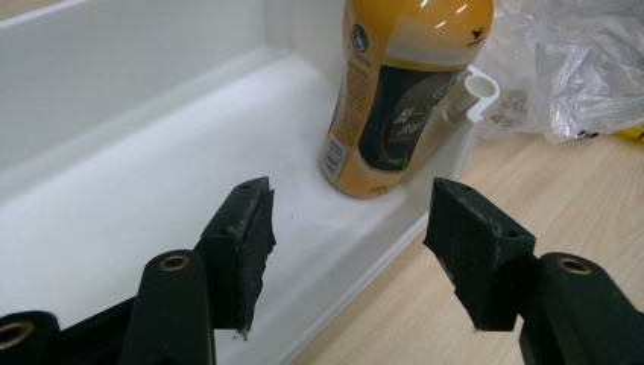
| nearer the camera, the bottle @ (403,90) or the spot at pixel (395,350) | the bottle @ (403,90) |
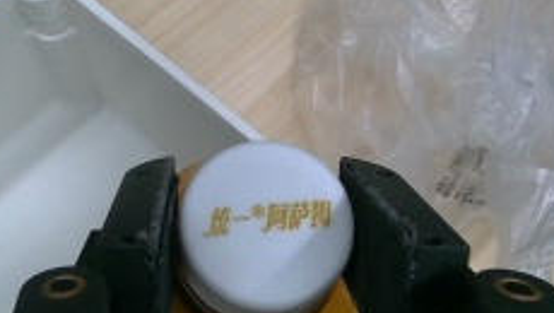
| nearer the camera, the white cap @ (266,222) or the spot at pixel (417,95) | the white cap @ (266,222) |
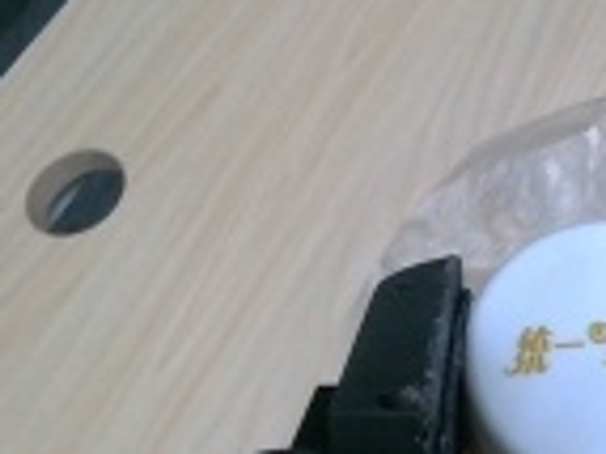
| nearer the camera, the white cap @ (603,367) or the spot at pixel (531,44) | the white cap @ (603,367) |
